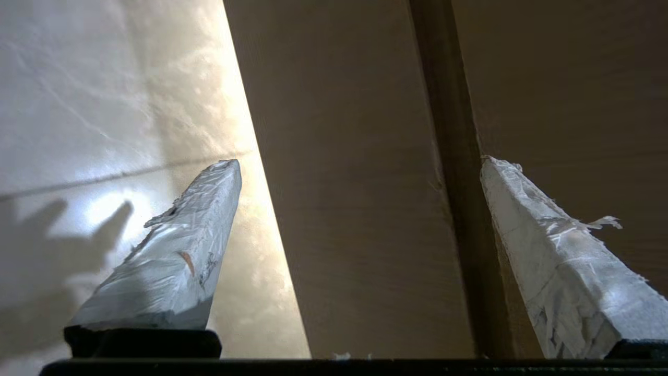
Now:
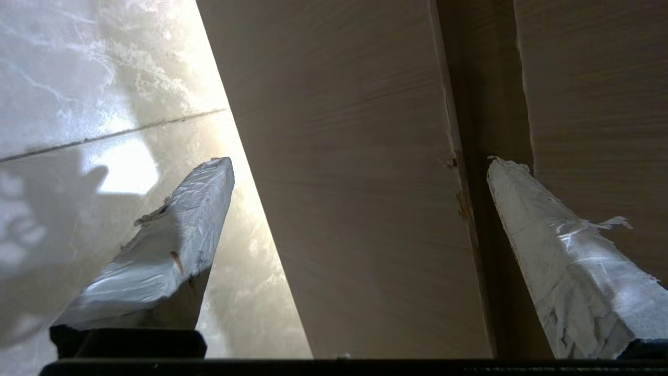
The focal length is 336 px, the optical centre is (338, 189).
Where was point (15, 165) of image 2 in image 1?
[63, 193]
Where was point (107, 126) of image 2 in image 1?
[141, 163]
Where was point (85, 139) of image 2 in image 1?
[123, 173]
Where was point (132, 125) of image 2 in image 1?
[162, 163]
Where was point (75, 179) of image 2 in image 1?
hidden
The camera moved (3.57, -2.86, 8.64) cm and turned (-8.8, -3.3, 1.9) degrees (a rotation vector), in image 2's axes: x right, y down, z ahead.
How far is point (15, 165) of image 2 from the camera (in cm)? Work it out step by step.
In image 1: (63, 193)
Lens distortion: too large to triangulate
Depth by eye ≈ 43.1 cm
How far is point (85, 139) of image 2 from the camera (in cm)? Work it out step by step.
In image 1: (123, 173)
Lens distortion: small
Without the rotation = (123, 173) rotated by (8.8, 3.3, -1.9) degrees = (145, 129)
Shift in x = 145 - 85 = 60 px
Pixels from centre = 145 - 338 = -193 px
Depth = (focal length * move right - pixels from centre * move ahead) / shift = (336 * 3.57 - (-193) * 8.64) / 60 = (1199.52 - (-1667.52)) / 60 = 2867.04 / 60 = 47.8 cm
